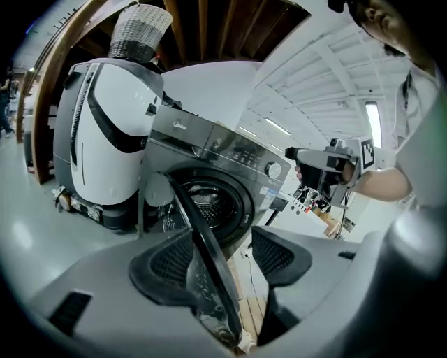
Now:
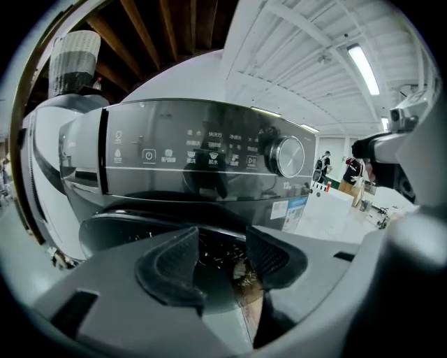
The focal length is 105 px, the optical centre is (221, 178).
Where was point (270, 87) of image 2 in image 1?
[290, 107]
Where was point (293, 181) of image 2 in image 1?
[273, 181]
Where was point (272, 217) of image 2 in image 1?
[260, 192]
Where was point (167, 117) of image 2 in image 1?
[240, 142]
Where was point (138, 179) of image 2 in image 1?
[220, 159]
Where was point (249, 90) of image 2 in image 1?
[270, 103]
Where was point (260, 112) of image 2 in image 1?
[270, 151]
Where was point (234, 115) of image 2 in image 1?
[260, 150]
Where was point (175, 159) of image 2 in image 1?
[237, 158]
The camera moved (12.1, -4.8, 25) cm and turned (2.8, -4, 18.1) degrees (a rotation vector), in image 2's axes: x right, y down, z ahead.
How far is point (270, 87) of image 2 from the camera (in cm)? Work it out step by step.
In image 1: (290, 107)
Lens distortion: too large to triangulate
Depth ≈ 209.2 cm
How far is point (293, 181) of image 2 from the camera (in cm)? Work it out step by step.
In image 1: (273, 181)
Lens distortion: too large to triangulate
Depth ≈ 17.3 cm
